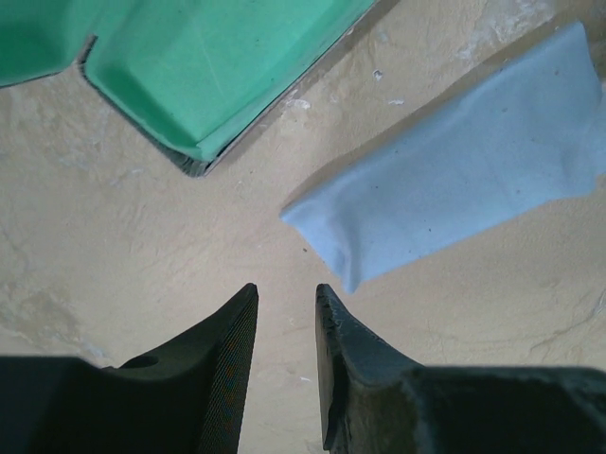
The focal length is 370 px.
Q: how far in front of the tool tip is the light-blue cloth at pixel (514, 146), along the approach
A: about 4.6 cm
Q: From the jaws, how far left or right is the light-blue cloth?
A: right by 9.5 cm
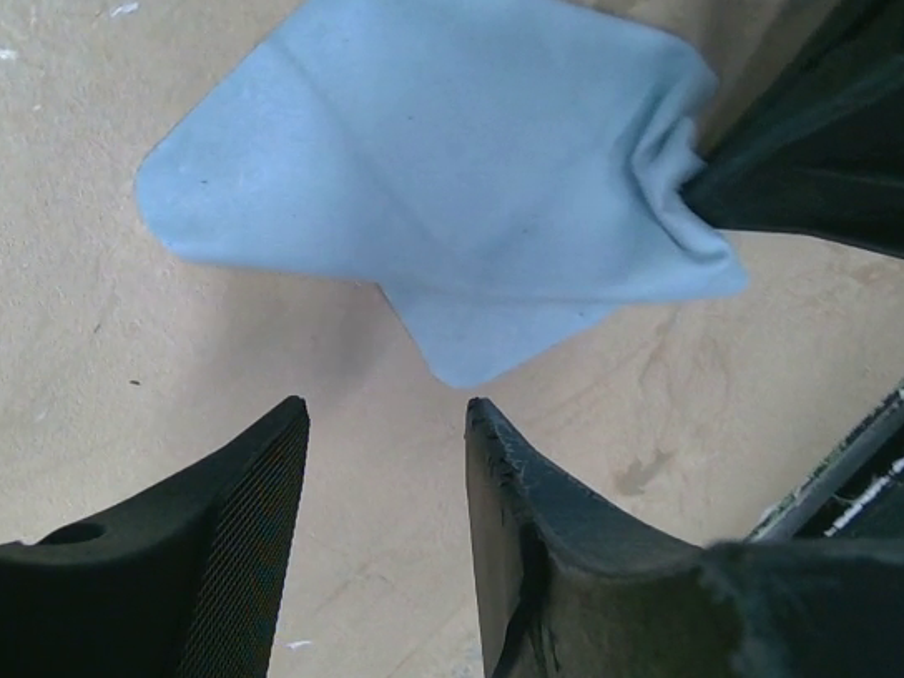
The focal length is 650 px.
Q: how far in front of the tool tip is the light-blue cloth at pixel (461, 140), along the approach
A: about 5.3 cm
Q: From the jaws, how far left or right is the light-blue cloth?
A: right by 1.8 cm
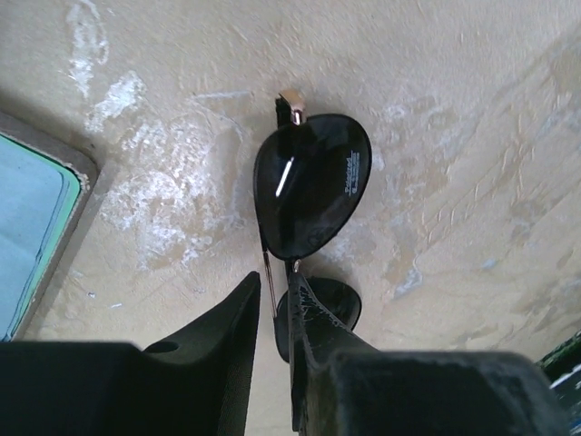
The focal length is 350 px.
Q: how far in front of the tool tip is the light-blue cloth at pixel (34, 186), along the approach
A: about 2.7 cm
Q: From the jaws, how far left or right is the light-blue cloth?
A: left by 9.9 cm
